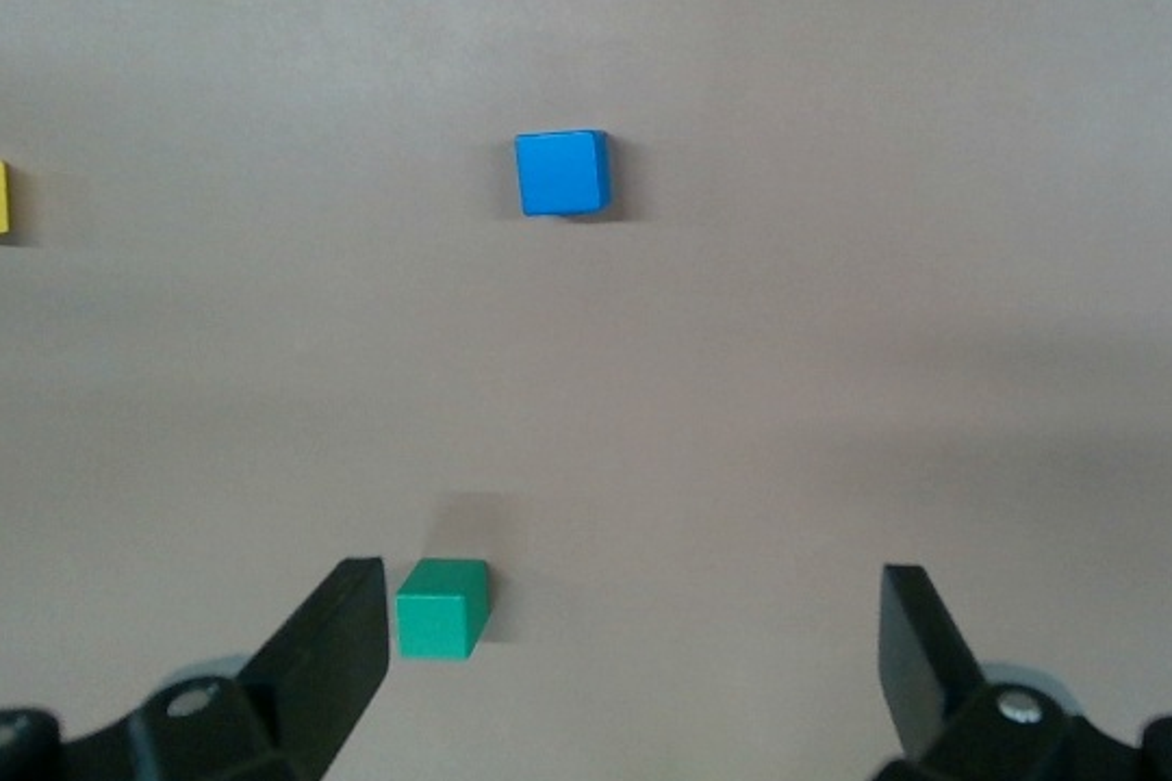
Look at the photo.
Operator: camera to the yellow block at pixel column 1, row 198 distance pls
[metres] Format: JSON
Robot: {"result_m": 0.575}
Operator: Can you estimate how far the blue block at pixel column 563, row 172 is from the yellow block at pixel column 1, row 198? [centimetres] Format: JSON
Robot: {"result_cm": 40.5}
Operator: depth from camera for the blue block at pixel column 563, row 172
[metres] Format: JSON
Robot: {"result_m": 0.510}
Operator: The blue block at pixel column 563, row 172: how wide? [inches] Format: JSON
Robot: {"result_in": 2.2}
